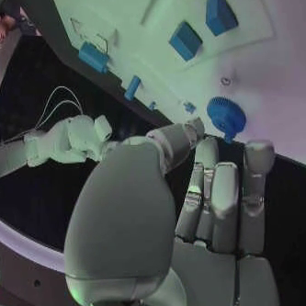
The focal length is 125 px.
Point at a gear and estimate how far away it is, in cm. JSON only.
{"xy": [225, 114], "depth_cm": 14.7}
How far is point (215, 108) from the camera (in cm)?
15.5
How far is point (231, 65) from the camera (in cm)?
9.3
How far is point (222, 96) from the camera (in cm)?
14.2
